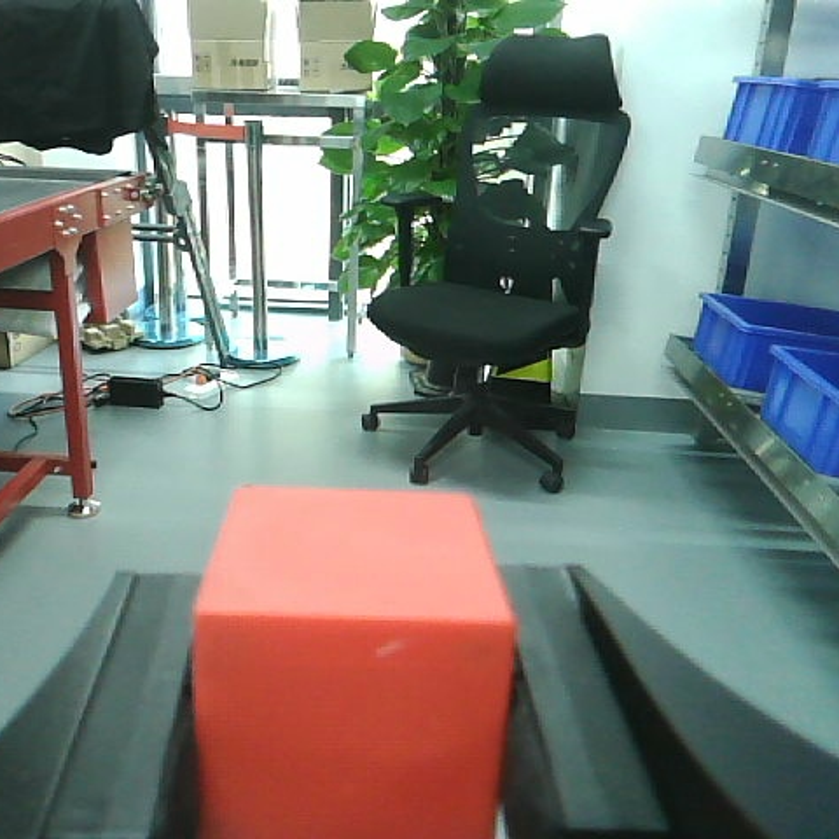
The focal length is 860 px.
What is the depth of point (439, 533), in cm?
9.5
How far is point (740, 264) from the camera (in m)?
2.313
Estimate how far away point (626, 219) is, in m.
2.401
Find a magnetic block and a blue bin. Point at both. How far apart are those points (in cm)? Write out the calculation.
Magnetic block: at (352, 668), depth ~ 8.3 cm
Blue bin: at (831, 401), depth ~ 159.9 cm
Offset in the image plane ~ 90.1 cm
Depth offset = 159.9 - 8.3 = 151.6 cm
Straight-line distance = sqrt(offset in the image plane**2 + depth offset**2) = sqrt(90.1**2 + 151.6**2) = 176.4 cm
